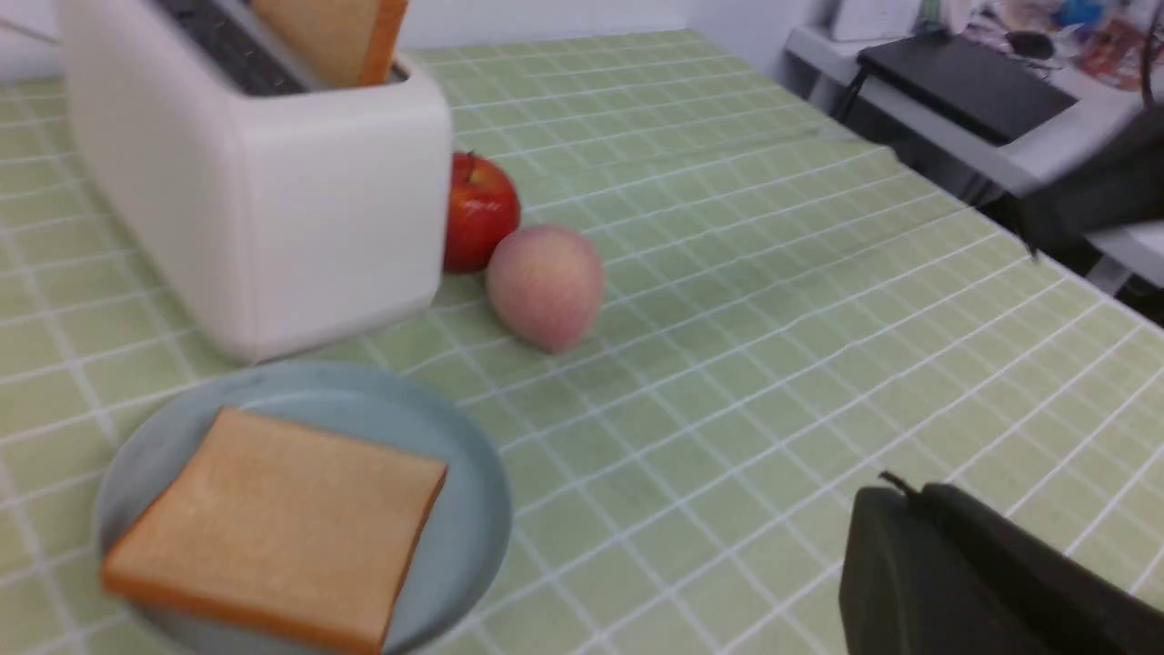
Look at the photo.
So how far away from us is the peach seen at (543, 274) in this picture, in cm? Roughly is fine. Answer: About 50 cm from the camera.
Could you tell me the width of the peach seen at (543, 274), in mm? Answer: That'd be about 75 mm.
